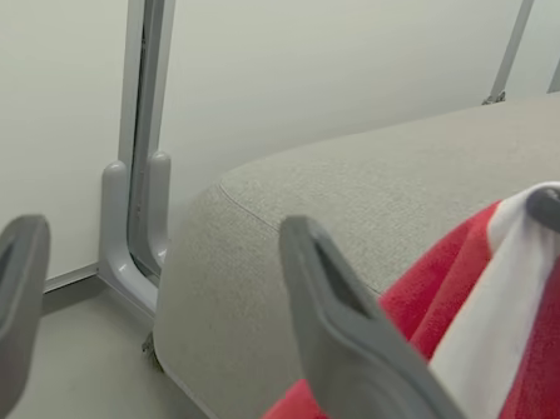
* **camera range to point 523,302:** 186mm
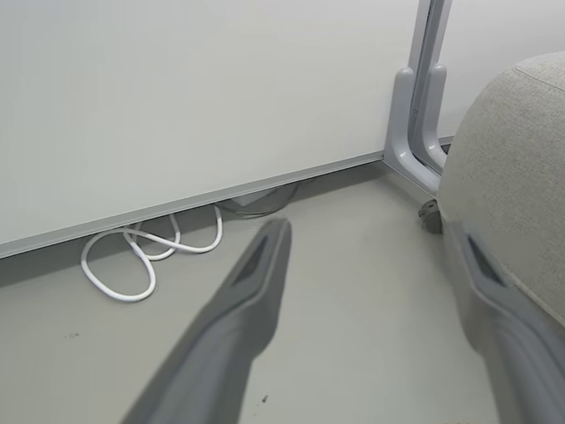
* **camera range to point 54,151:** 537mm
